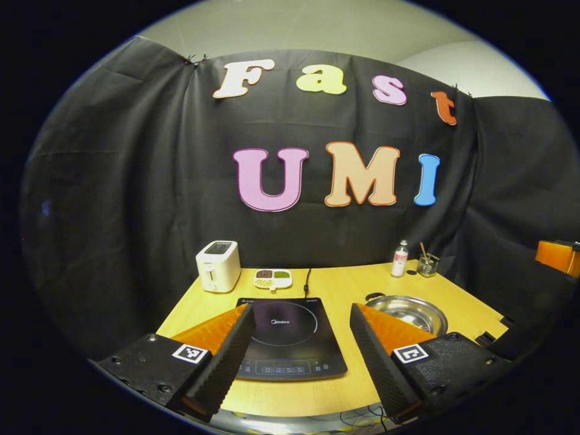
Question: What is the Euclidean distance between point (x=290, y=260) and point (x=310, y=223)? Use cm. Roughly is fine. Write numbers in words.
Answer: twenty-one centimetres

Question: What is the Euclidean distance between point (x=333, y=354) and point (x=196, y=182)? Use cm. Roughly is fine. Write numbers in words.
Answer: eighty-three centimetres

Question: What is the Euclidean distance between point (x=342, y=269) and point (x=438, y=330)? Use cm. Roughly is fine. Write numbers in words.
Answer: fifty-five centimetres

